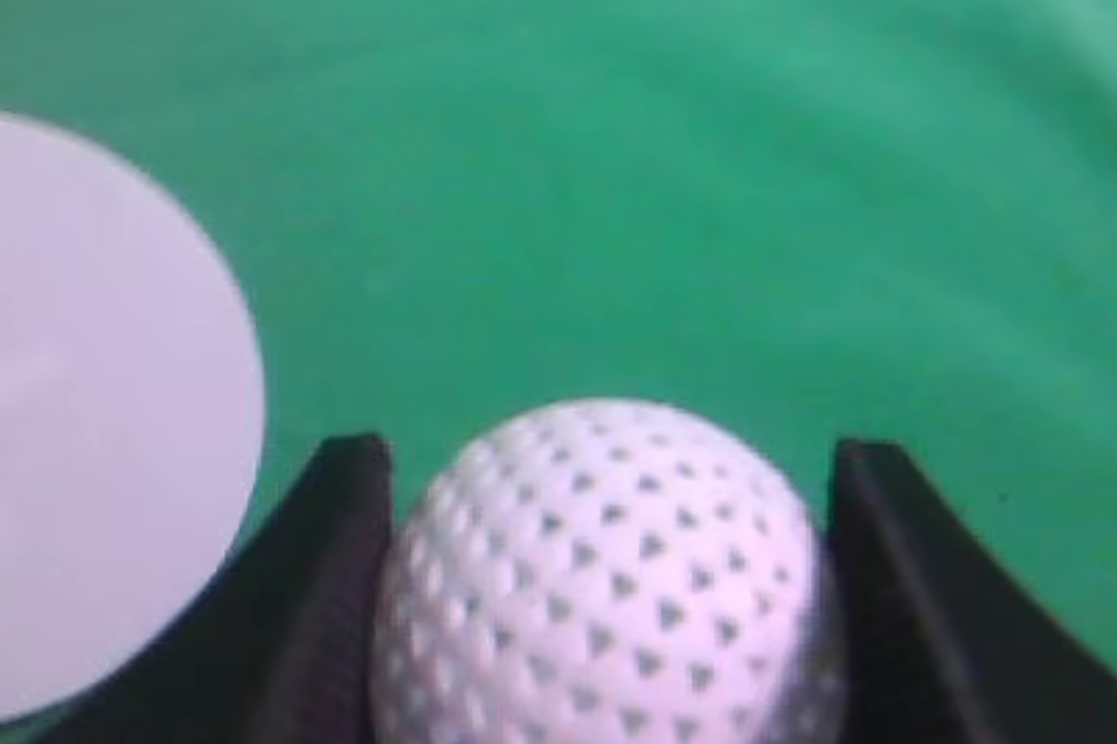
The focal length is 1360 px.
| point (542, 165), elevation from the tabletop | 0.0 cm |
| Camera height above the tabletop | 26.8 cm |
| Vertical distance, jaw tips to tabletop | 14.6 cm |
